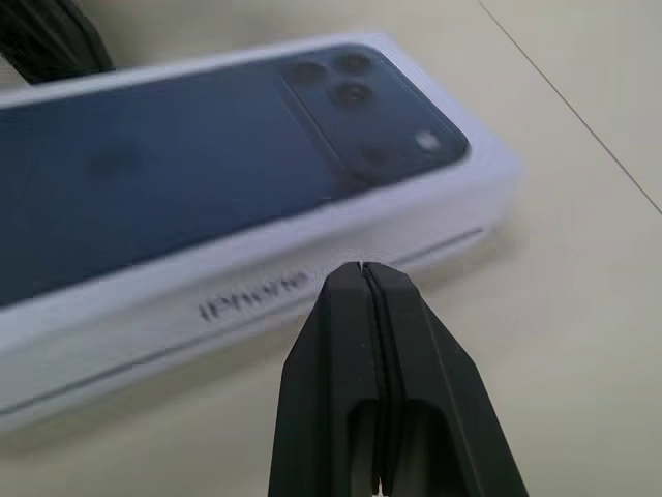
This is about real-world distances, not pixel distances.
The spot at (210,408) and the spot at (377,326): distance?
7.0 cm.
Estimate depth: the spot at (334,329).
6.7 cm.
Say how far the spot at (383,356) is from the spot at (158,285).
5.5 cm.
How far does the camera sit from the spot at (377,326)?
7.0 cm.
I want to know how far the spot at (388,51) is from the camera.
15.3 cm.
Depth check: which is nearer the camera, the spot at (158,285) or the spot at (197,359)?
The spot at (158,285).
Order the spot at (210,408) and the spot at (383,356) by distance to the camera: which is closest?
The spot at (383,356).
